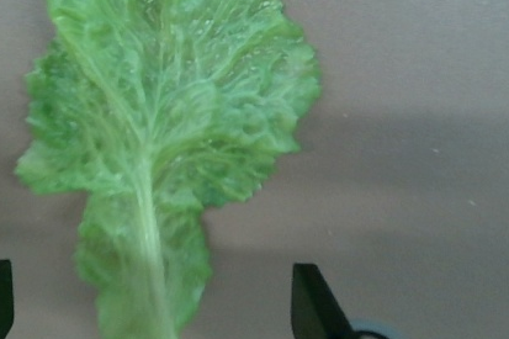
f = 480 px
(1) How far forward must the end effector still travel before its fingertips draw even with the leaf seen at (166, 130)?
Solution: 27 millimeters.
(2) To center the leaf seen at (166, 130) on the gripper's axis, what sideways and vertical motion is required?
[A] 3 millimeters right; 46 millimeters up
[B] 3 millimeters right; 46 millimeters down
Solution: A
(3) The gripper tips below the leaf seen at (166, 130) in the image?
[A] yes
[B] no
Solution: A
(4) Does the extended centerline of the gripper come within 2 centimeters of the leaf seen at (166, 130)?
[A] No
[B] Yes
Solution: A
